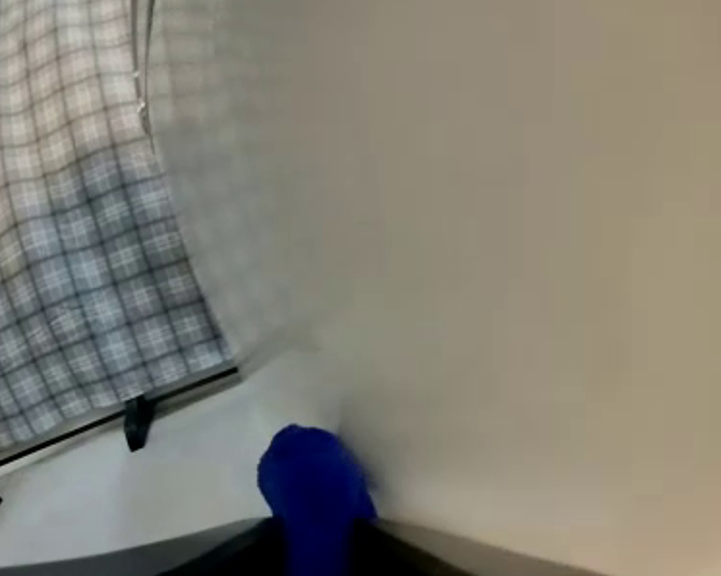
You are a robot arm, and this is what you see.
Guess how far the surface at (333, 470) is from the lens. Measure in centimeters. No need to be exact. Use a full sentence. The surface at (333, 470) lies at roughly 9 cm from the camera.
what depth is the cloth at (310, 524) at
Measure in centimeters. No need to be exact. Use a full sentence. The depth of the cloth at (310, 524) is 8 cm.
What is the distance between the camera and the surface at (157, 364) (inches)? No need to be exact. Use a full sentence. The camera is separated from the surface at (157, 364) by 18 in.
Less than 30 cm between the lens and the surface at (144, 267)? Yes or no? no
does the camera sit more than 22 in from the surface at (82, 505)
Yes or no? no
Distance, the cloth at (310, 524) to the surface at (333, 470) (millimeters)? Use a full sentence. The distance of the cloth at (310, 524) from the surface at (333, 470) is about 21 mm.
